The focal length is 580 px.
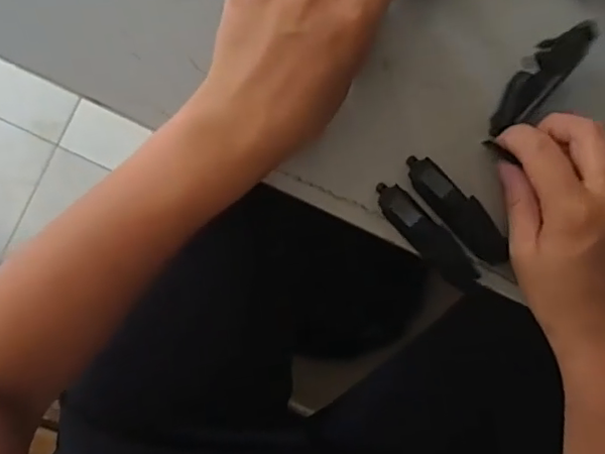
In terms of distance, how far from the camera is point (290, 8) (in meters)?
0.269

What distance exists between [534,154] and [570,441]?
177mm

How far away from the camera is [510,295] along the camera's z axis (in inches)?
13.56

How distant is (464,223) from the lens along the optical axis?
34.6 centimetres

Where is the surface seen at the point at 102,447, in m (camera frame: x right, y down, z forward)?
(-0.154, 0.169, 0.450)

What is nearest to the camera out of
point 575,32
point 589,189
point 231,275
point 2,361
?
point 2,361

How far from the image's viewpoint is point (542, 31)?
35.7 centimetres

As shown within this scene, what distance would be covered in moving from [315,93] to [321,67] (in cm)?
1.3

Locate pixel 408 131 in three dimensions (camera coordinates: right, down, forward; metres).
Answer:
(0.064, -0.057, 0.346)

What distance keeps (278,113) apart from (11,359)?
0.168 m

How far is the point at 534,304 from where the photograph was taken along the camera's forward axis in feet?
1.058

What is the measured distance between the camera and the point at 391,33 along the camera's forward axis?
345 millimetres

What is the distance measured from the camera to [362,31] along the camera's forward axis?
27.8 cm

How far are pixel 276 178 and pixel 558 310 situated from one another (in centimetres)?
17.5

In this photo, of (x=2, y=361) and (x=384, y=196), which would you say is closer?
(x=2, y=361)

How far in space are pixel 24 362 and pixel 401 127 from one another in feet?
0.775

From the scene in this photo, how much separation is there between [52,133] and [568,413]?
2.626 feet

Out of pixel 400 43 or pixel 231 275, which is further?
pixel 231 275

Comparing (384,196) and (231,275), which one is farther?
(231,275)

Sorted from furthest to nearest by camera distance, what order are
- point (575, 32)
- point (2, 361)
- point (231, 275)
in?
point (231, 275)
point (575, 32)
point (2, 361)

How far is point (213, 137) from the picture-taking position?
0.921 ft

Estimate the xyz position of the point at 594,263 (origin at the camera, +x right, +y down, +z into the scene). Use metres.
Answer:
(0.153, 0.019, 0.300)

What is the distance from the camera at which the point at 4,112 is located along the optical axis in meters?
0.878
